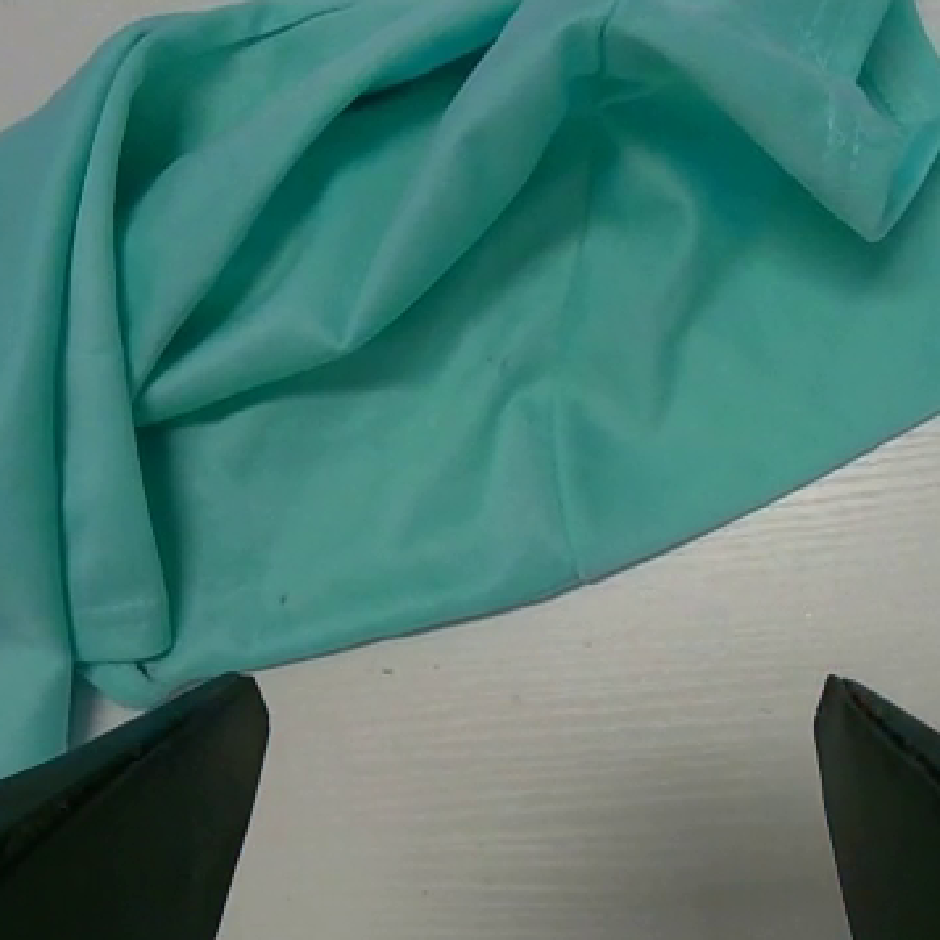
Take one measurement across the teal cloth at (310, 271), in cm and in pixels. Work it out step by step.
True span ≈ 17.8 cm
Edge pixels: (221, 9), (431, 625)
Apparent span = √((431 − 221)² + (625 − 9)²) = 651 px
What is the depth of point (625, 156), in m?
0.253
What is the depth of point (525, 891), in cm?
27.8
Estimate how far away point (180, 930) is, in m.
0.119
